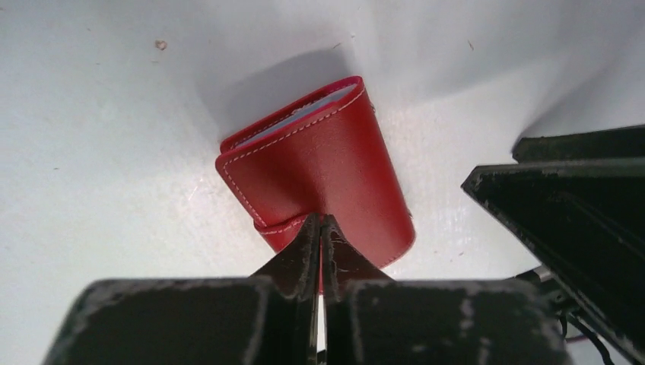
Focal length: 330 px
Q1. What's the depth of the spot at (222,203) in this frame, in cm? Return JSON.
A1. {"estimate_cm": 17.6}

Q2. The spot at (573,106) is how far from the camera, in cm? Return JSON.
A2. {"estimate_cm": 20.1}

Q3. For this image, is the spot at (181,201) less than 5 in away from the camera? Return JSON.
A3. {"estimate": false}

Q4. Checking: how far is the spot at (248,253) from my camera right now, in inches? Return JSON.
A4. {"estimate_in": 7.8}

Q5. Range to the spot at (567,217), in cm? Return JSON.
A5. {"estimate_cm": 12.1}

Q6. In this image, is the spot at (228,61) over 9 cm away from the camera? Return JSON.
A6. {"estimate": true}

